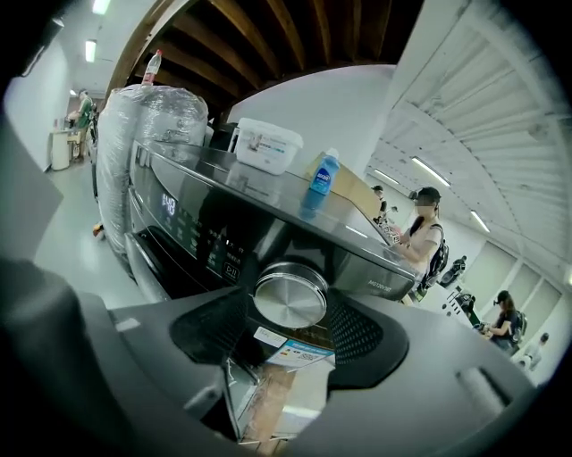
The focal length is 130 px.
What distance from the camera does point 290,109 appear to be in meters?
1.232

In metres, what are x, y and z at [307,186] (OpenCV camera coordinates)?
(0.051, -0.091, 0.317)

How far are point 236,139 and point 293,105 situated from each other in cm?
82.7

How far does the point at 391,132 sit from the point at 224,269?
3.882m

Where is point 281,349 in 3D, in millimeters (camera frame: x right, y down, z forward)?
(-8, 173, 147)

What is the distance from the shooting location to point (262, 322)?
0.452 feet

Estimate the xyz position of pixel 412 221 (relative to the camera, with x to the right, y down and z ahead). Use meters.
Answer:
(5.752, -0.124, 4.843)

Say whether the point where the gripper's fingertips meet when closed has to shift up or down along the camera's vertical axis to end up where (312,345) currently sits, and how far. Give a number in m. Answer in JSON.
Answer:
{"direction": "down", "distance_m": 0.100}

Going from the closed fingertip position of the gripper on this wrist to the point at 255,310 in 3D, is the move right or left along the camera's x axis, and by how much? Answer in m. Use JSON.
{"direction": "left", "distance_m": 0.029}

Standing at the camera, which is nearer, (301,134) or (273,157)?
(273,157)

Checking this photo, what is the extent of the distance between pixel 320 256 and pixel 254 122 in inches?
13.12

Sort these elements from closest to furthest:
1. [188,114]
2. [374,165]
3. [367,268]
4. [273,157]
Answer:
1. [367,268]
2. [273,157]
3. [188,114]
4. [374,165]

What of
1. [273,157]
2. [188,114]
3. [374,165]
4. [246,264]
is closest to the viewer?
[246,264]

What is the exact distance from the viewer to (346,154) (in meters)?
1.285

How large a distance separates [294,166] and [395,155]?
390.6 cm

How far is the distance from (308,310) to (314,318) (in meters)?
0.015

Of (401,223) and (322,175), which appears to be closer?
(322,175)

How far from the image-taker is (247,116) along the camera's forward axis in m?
1.380

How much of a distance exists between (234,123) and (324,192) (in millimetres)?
1162

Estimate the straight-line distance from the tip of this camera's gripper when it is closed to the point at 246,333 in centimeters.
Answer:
11.7

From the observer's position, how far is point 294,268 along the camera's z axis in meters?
0.102

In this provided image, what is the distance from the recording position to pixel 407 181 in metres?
4.327

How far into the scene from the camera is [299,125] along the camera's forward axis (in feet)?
4.190

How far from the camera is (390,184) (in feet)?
15.645

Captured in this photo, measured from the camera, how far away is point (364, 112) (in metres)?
1.062

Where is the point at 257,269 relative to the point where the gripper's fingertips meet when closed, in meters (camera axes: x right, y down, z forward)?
(-0.019, -0.012, 0.011)

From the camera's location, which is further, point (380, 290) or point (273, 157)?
point (273, 157)
